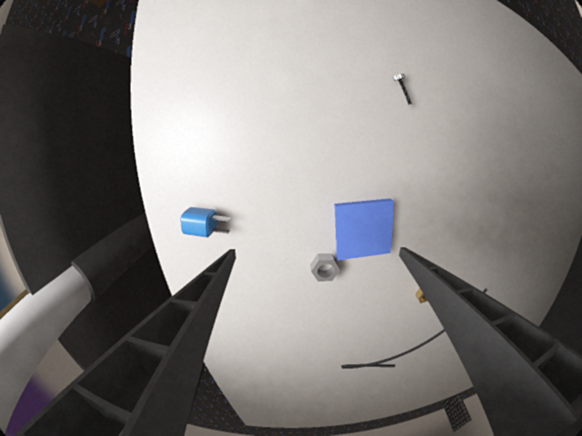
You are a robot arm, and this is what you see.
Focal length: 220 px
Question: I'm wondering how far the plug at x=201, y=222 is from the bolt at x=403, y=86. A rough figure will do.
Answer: 22 cm

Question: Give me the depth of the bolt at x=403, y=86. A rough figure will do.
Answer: 16 cm

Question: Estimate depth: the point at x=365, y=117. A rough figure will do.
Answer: 18 cm

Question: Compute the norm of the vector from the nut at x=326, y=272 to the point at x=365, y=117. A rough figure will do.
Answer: 16 cm

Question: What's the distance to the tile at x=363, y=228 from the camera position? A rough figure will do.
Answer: 21 cm

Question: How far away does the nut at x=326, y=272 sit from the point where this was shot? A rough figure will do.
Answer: 23 cm

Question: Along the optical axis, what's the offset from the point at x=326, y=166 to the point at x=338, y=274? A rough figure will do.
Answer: 4 cm

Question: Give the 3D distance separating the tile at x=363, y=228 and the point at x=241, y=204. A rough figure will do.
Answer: 12 cm

